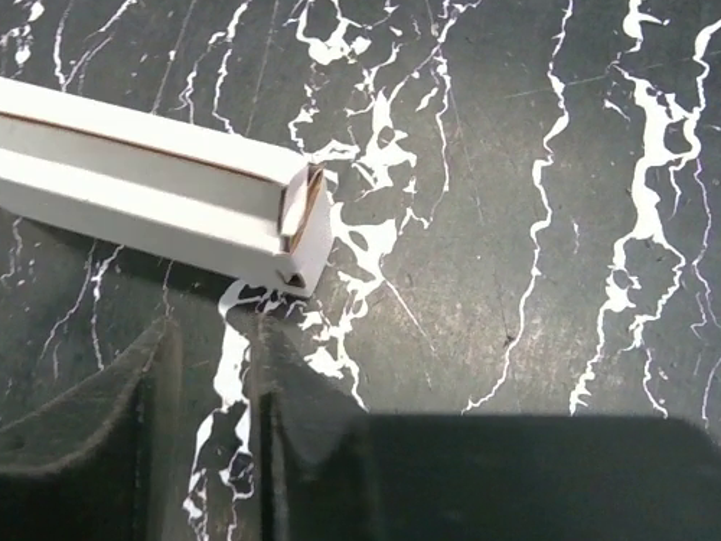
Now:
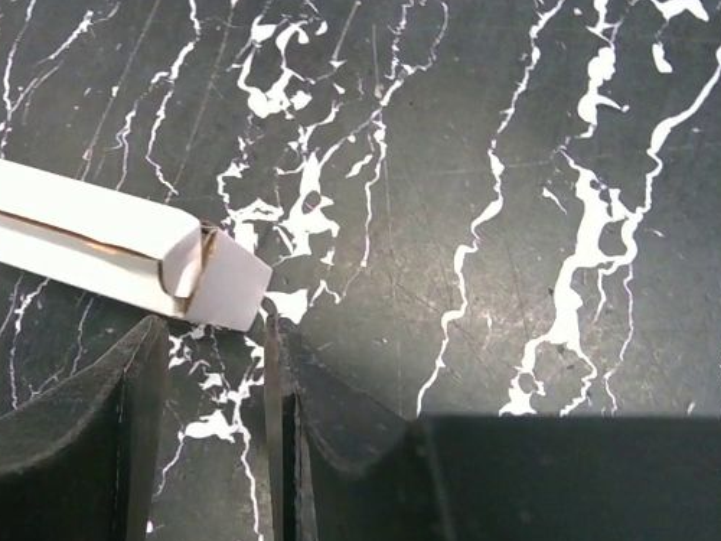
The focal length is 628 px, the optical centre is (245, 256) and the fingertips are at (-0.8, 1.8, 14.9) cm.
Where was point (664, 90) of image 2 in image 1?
[698, 3]
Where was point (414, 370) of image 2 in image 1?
[512, 281]
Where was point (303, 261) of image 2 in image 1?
[386, 193]
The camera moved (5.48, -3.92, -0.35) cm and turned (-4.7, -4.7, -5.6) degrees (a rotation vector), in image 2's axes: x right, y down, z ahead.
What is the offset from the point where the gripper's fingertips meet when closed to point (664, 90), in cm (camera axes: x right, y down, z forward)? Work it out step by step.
Match in image 1: (698, 3)
Lens distortion: small
With the camera's turn undone = (698, 3) rotated by (4.7, 4.7, 5.6) degrees = (829, -26)
Shift in x = 829 - 664 = 165 px
Pixels from centre = 829 - 245 = 584 px
Depth = (focal length * move right - pixels from centre * move ahead) / shift = (628 * 5.48 - 584 * (-0.35)) / 165 = (3441.44 - (-204.4)) / 165 = 3645.84 / 165 = 22.1 cm
Right of the camera ~ 15.0 cm
Down from the camera ~ -5.9 cm
From the fingertips = (right, down, depth) - fingertips = (15.0, -5.9, 22.1) - (-0.8, 1.8, 14.9) = (15.8, -7.7, 7.2) cm
Between the fingers? no
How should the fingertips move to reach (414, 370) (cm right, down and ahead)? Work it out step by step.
Match in image 1: (512, 281)
Lens distortion: small
With the camera's turn undone = (512, 281) rotated by (4.7, 4.7, 5.6) degrees = (573, 259)
Shift in x = 573 - 414 = 159 px
Pixels from centre = 573 - 245 = 328 px
Depth = (focal length * move right - pixels from centre * move ahead) / shift = (628 * 5.48 - 328 * (-0.35)) / 159 = (3441.44 - (-114.8)) / 159 = 3556.24 / 159 = 22.4 cm
Right of the camera = (x - centre x) * depth / focal length = (414 - 245) * 22.4 / 628 = 6.0 cm
Down from the camera = (y - centre y) * depth / focal length = (370 - 256) * 22.4 / 628 = 4.1 cm
From the fingertips = (right, down, depth) - fingertips = (6.0, 4.1, 22.4) - (-0.8, 1.8, 14.9) = (6.8, 2.3, 7.5) cm
Between the fingers? no
